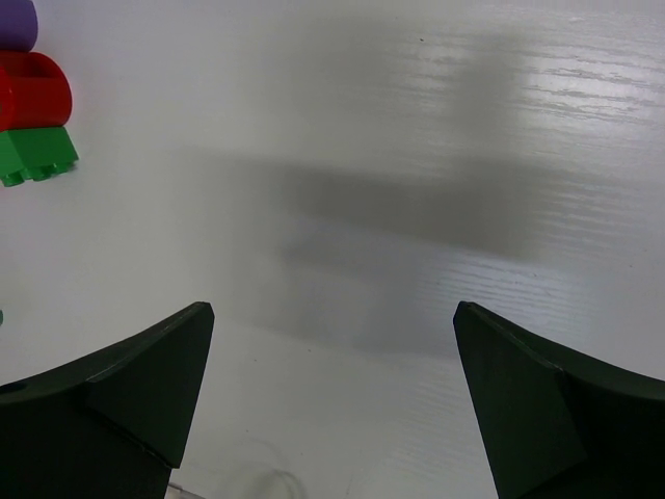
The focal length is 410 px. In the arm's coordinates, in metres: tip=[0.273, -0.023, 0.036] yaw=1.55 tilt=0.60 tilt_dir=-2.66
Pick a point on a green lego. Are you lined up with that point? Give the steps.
Green lego: pixel (37, 155)
Where the gripper would land if it went straight down: (368, 264)
Error right in the image ≈ -0.169 m
Error up in the image ≈ 0.050 m
Image right, in the arm's axes = (cos(yaw), sin(yaw)) = (cos(1.55), sin(1.55)) = (0.021, 1.000)
Image up, in the arm's axes = (-sin(yaw), cos(yaw)) = (-1.000, 0.021)
Move = error right × image right + error up × image up = -0.169 × (0.021, 1.000) + 0.050 × (-1.000, 0.021) = (-0.054, -0.168) m
New position = tip + move = (0.273, -0.023) + (-0.054, -0.168) = (0.219, -0.191) m
Length of the move = √((-0.054)² + (-0.168)²) = 0.176 m
Lined up (within 0.02 m)? 0.176 ≥ 0.02, so no
